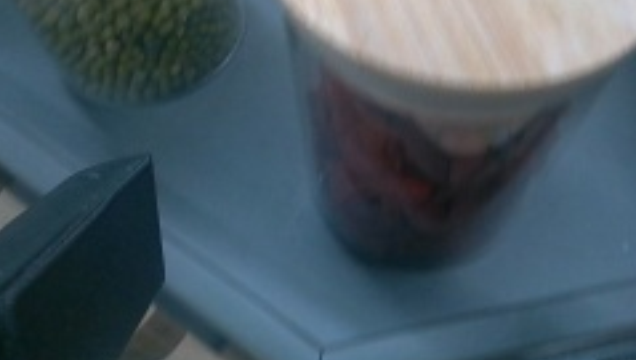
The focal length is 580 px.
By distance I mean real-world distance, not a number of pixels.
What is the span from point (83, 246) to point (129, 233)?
0.038 ft

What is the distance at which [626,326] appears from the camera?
0.12 metres

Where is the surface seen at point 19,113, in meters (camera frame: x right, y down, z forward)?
(-0.092, -0.021, 0.187)

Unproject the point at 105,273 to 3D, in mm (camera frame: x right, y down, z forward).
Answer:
(-27, 12, 79)

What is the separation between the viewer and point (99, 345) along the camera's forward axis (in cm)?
7.9

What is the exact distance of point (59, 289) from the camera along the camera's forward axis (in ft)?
0.23

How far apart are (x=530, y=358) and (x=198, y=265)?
78 mm

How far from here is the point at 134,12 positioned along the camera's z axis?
0.15 m

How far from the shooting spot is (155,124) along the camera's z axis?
0.18 meters

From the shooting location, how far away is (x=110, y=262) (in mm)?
80

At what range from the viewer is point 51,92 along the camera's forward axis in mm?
191

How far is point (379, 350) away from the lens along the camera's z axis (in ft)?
0.40

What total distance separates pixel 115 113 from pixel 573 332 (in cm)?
14.4

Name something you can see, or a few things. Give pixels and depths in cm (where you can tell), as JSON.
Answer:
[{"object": "red-filled jar", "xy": [440, 140]}, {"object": "green-filled jar", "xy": [121, 1], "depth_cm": 15.2}]

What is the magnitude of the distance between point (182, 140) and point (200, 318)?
0.07 metres
